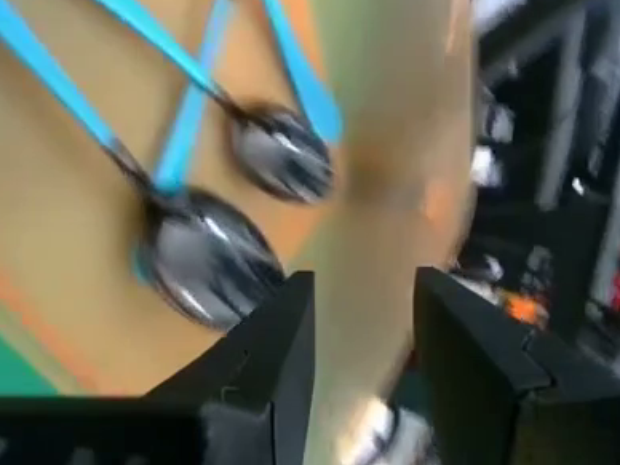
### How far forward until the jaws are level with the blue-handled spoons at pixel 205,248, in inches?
2.1

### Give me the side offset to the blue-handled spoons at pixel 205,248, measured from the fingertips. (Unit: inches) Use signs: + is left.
1.7

